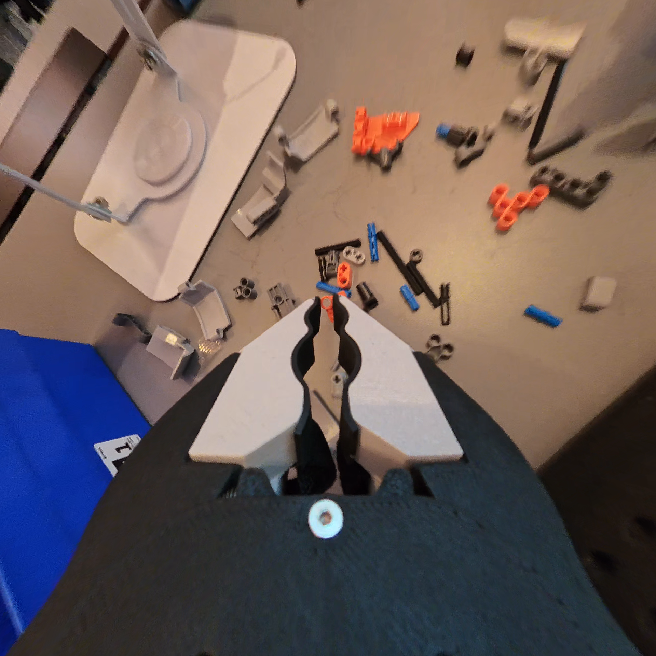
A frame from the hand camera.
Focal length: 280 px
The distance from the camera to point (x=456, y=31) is 0.172 m.
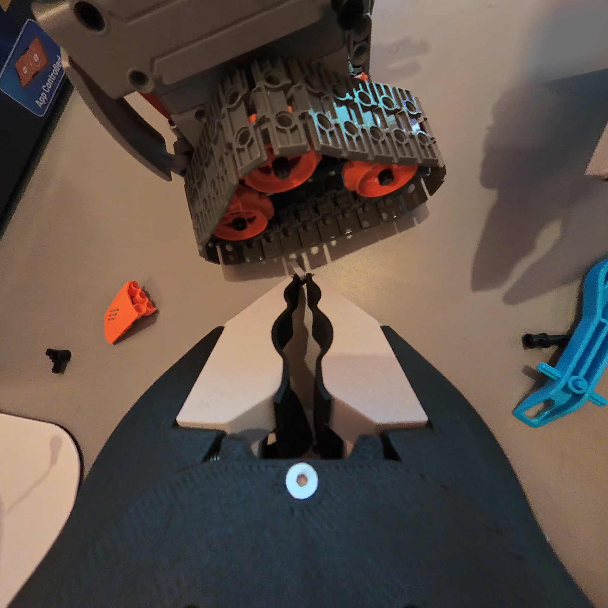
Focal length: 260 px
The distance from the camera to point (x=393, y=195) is 0.146 m.
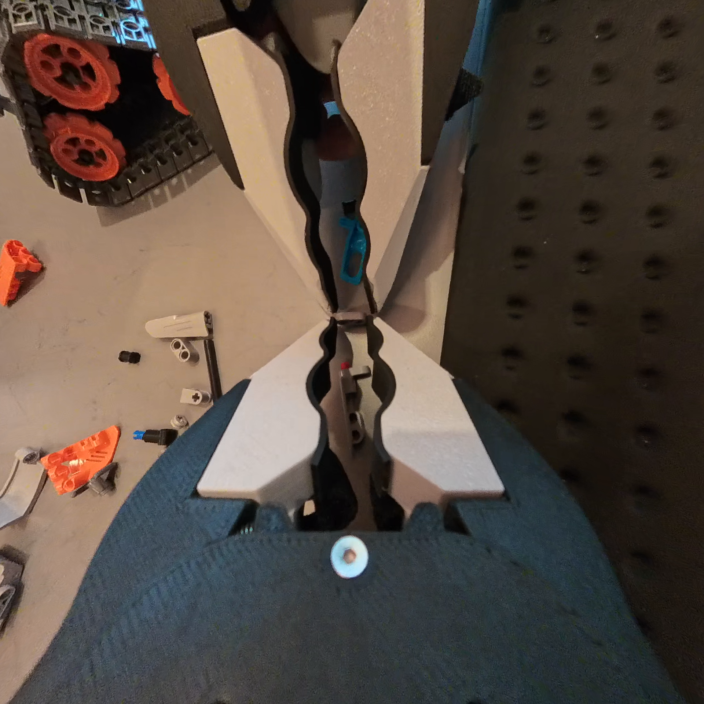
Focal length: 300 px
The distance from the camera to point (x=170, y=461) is 0.069 m.
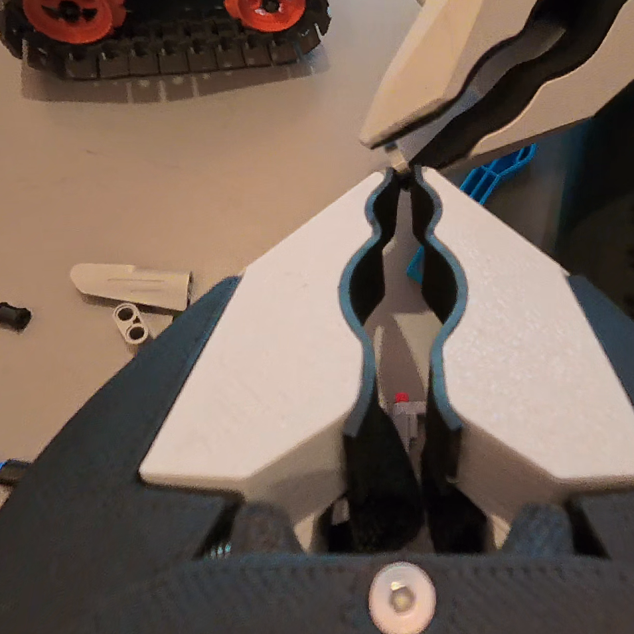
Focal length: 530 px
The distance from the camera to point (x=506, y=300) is 0.086 m.
